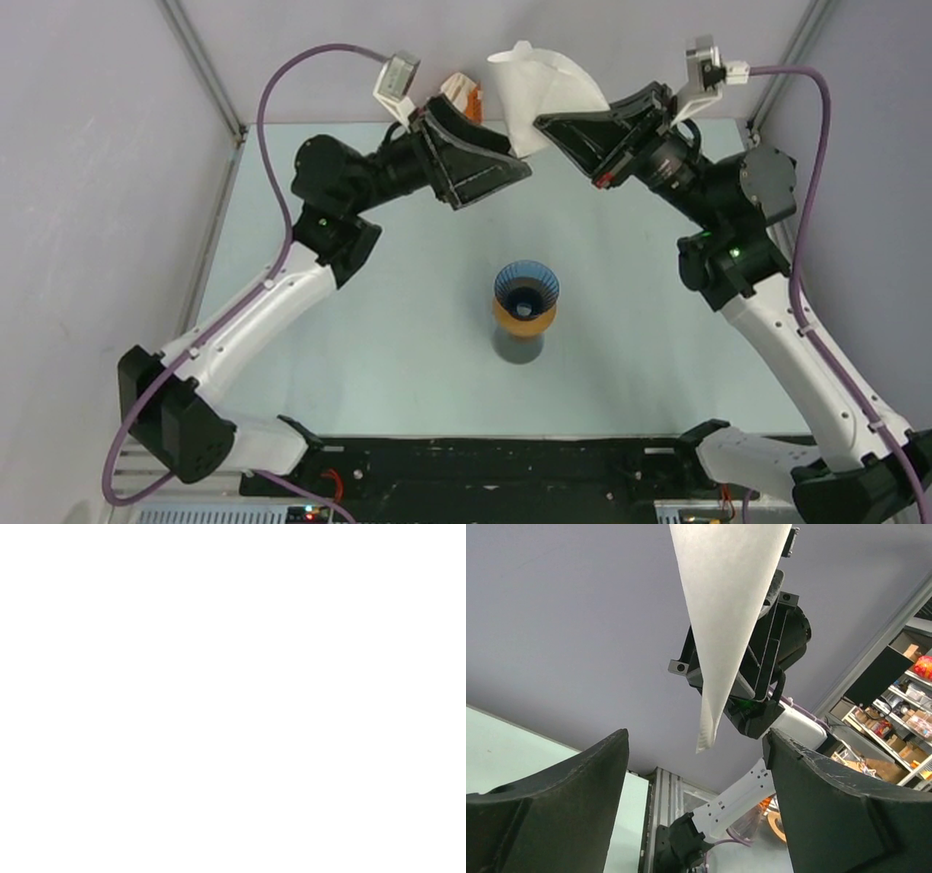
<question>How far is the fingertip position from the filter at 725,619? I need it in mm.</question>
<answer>73 mm.</answer>
